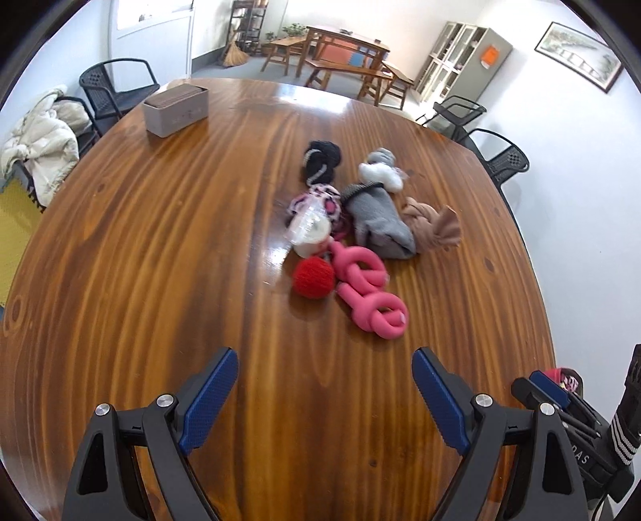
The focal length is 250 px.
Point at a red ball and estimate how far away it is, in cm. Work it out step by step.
Pixel: (312, 273)
Edges: (313, 256), (313, 298)
Size in the image = 298 - 256 = 42 px
Real size: about 3.9 cm
Distance from the camera = focal length * real size / size in the image = 250 * 3.9 / 42 = 23.2 cm
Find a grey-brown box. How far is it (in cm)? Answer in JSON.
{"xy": [168, 111], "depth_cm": 26.6}
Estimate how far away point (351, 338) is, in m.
0.24
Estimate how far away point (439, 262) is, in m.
0.33
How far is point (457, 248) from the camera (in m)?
0.36
